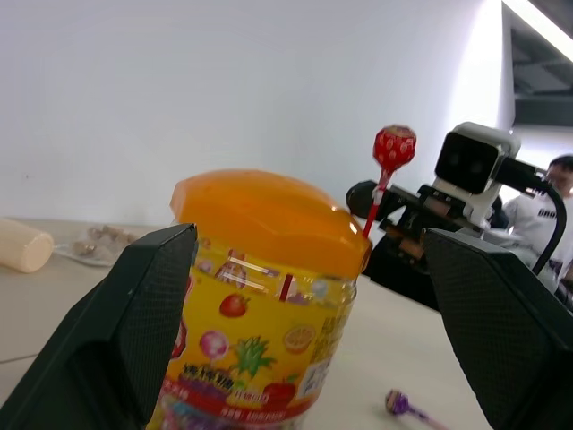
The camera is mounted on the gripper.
What's the depth of the spot at (405,210) in this frame in inches? No need to be exact. Number only.
11
Quick one: the spot at (267,366) nearer the lens than the spot at (490,397)?
no
The spot at (276,358) is how far from the camera in inches? No need to be exact. Number only.
7
